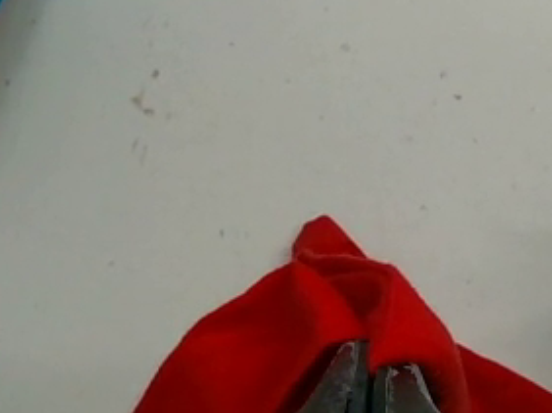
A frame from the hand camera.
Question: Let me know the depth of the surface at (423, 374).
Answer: Depth: 12.6 cm.

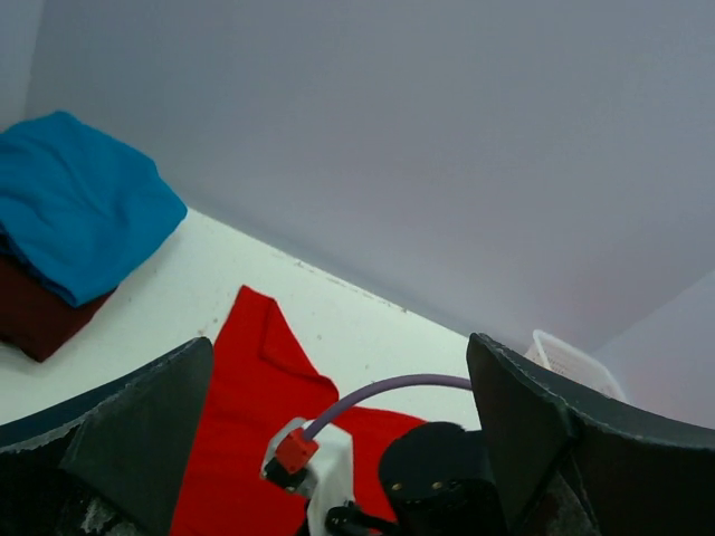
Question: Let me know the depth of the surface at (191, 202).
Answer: Depth: 72.1 cm.

